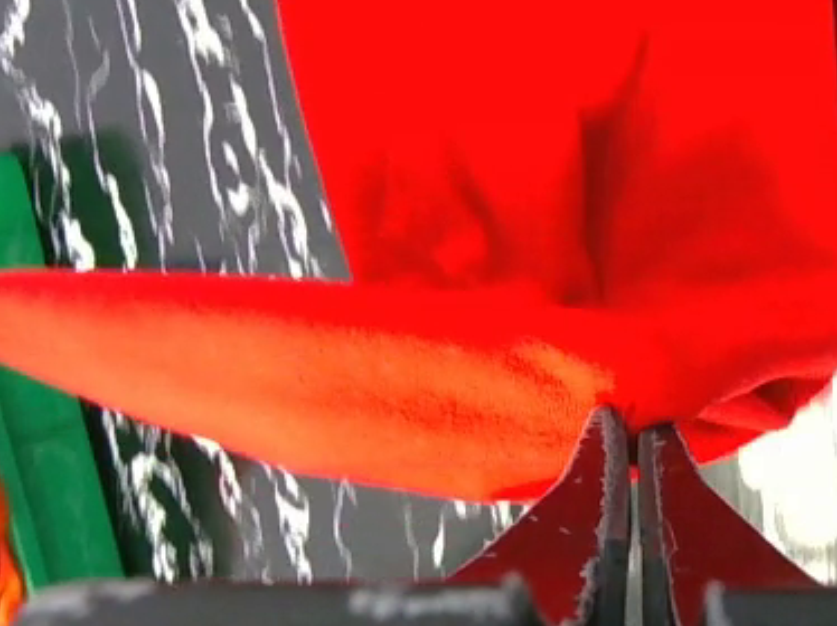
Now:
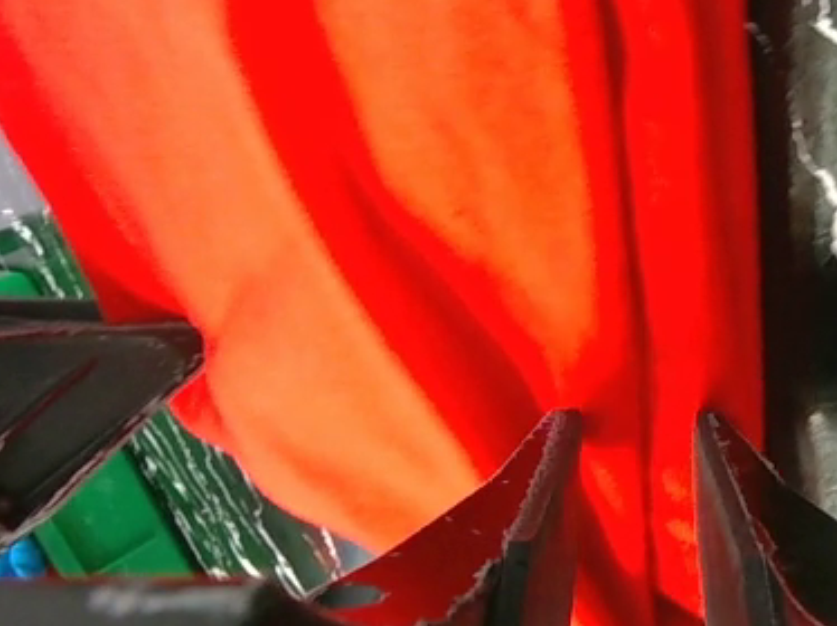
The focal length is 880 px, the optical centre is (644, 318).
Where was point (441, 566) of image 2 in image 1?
on the gripper
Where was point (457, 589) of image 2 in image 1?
on the gripper
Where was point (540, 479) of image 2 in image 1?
on the gripper
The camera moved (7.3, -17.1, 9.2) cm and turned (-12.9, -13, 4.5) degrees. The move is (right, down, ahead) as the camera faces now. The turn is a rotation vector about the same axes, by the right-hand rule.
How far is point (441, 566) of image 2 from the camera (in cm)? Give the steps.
Same point in image 1: it moves with the camera, so can't triangulate
Estimated depth ≈ 8.3 cm
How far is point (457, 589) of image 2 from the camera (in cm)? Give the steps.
Same point in image 1: it moves with the camera, so can't triangulate
Estimated depth ≈ 7.7 cm
